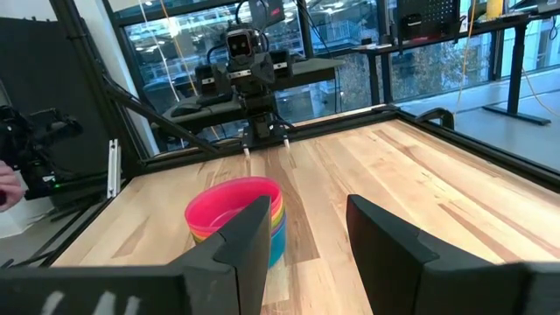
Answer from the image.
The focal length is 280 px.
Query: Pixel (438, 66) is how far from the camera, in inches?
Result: 135.8 inches
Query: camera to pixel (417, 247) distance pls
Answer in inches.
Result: 2.6 inches
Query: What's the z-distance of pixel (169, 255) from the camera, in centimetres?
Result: 40.7 centimetres
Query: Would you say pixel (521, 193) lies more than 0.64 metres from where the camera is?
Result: No
